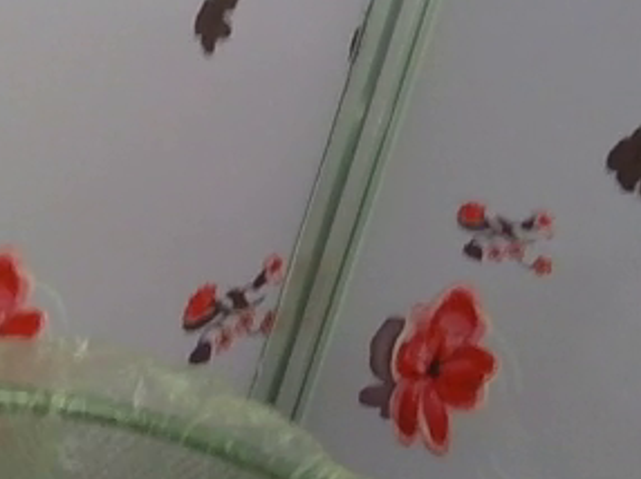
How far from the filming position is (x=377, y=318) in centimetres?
63.7

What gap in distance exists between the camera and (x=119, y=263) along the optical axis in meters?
0.475

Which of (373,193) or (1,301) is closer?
(1,301)

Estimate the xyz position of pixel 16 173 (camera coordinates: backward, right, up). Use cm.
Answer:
(-39.0, -13.9, 3.0)

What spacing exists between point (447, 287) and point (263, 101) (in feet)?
0.604

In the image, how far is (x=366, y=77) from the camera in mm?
601

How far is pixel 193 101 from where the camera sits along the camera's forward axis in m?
0.476

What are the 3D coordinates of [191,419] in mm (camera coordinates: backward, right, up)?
(-286, -42, -59)

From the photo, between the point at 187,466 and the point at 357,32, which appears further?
the point at 357,32

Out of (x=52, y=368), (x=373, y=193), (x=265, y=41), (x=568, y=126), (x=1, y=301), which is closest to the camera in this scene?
(x=52, y=368)

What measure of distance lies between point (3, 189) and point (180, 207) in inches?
5.17

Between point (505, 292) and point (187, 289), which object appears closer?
point (187, 289)

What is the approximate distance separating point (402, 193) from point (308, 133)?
0.270ft

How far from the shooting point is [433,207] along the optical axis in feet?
2.004

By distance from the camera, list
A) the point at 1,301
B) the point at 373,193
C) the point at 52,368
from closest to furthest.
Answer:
the point at 52,368, the point at 1,301, the point at 373,193

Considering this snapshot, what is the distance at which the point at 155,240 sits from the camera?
0.495m

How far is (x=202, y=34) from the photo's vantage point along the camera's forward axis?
462 mm

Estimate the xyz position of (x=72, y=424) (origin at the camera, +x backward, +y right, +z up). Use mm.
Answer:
(-277, -79, -59)

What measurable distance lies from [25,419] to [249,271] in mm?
326

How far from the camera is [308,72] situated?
559 mm

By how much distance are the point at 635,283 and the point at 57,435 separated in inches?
15.39

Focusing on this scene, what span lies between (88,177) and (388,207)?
10.00 inches

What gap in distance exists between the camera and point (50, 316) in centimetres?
44.4
